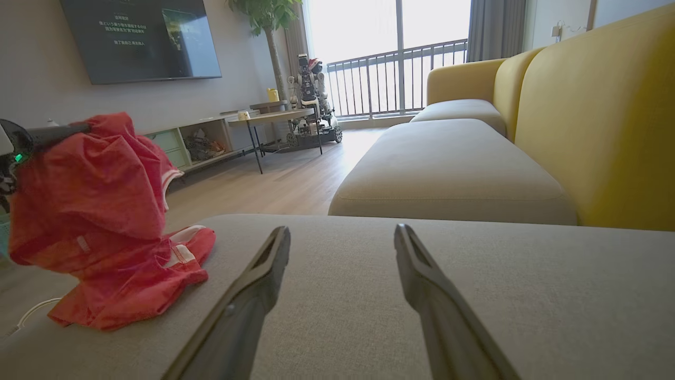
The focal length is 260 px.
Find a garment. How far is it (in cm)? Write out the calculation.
Location: (100, 211)
Endpoints: (52, 148), (160, 313)
Span in the image = sqrt((160 - 52)^2 + (313 - 148)^2) = 197 px
Actual span: about 22.7 cm
Depth = focal length * actual span / span in the image = 260 * 22.7 / 197 = 30.0 cm
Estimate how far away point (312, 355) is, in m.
0.224
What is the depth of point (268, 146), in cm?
316.4
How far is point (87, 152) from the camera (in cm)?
30.1
